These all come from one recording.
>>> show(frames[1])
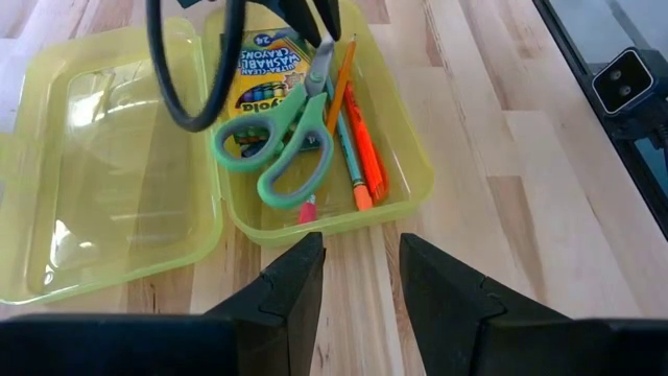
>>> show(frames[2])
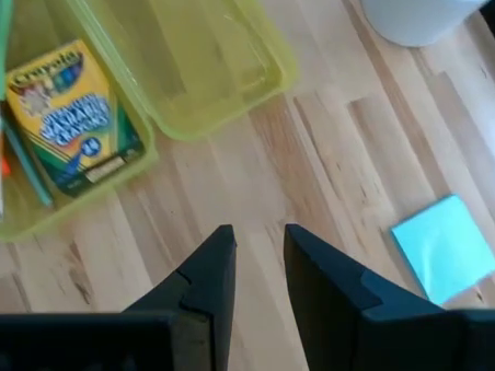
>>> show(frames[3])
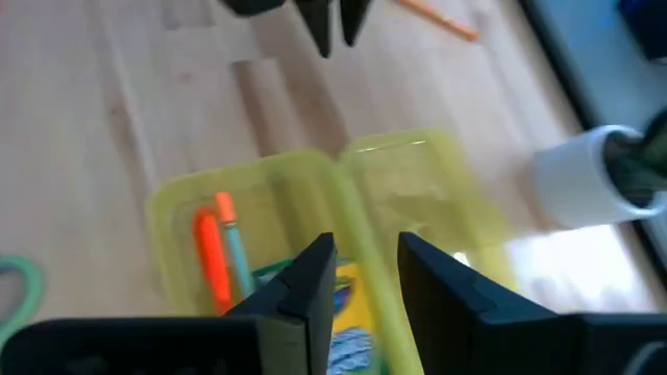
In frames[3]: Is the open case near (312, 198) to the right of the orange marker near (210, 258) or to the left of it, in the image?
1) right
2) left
1
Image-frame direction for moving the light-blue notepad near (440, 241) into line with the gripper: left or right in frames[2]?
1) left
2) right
1
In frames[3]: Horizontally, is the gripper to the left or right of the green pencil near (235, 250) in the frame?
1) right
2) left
1
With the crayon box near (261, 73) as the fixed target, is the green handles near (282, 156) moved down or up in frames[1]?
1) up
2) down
1
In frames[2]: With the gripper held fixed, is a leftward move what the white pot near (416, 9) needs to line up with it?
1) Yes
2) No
1
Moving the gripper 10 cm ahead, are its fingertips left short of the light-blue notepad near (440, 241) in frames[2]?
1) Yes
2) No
1
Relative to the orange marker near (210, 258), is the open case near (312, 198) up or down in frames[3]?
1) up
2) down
1
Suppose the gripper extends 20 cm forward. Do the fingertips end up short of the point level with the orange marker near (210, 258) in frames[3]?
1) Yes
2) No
2
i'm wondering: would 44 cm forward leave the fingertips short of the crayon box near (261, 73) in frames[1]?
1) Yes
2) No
2
